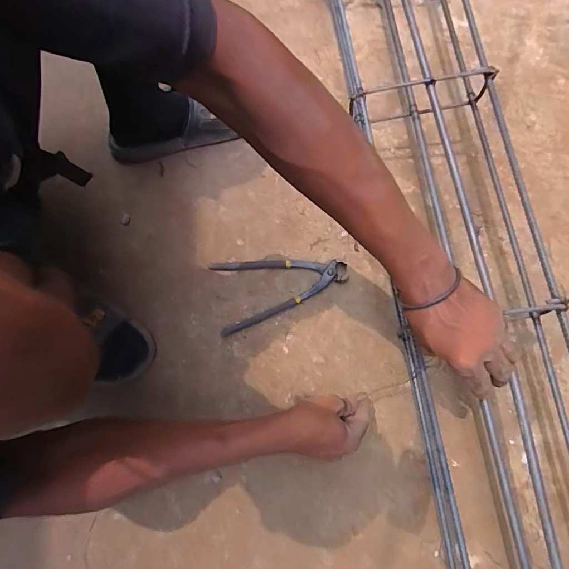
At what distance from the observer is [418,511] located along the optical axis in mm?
539

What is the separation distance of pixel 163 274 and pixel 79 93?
0.39 metres

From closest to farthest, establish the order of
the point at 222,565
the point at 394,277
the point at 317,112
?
the point at 317,112, the point at 394,277, the point at 222,565

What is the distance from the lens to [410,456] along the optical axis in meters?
0.55

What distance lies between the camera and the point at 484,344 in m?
0.34

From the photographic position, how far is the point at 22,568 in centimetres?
52.2

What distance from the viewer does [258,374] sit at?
577 millimetres

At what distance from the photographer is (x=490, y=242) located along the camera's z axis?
618 mm

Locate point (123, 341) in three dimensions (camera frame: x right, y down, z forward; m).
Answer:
(-0.237, 0.085, 0.571)

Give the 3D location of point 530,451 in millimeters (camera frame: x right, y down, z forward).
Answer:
(274, 186, 431)

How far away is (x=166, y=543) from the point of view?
1.727 ft

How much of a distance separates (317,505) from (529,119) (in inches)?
28.14

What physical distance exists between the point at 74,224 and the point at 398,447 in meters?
0.60

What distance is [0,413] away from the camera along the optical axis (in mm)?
209

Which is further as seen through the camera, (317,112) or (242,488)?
(242,488)

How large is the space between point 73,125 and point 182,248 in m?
0.31

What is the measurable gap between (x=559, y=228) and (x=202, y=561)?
0.73 m

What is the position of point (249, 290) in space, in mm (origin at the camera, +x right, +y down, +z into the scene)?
(-54, 10, 606)

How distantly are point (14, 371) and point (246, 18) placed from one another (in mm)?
244

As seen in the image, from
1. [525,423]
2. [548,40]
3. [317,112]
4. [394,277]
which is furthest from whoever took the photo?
[548,40]

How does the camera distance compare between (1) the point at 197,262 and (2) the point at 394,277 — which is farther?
(1) the point at 197,262

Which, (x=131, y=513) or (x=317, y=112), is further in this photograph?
(x=131, y=513)

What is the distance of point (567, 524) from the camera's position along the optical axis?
0.53 meters
